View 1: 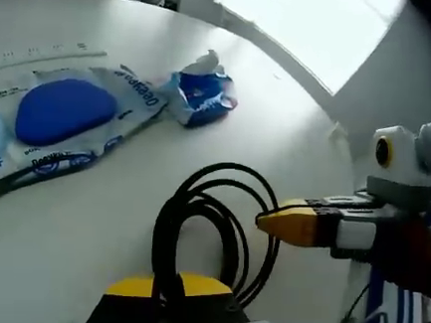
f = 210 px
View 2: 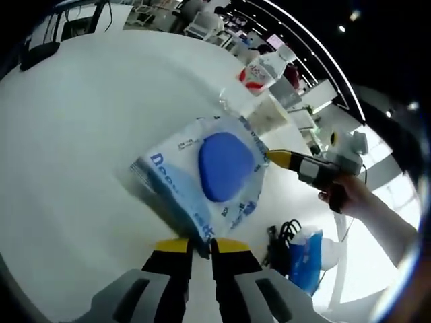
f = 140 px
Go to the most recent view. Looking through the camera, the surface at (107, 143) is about 0.106 m away.
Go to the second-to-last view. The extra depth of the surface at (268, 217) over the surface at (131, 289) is 0.070 m.
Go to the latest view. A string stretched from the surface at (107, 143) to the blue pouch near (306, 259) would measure 0.286 m.
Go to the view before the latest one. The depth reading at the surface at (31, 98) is 0.138 m.
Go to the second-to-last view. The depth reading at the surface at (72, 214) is 0.124 m.
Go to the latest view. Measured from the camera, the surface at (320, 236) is 0.149 m away.
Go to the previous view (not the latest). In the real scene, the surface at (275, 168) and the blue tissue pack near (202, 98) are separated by 0.140 m, point to point.
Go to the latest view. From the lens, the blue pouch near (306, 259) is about 0.141 m away.
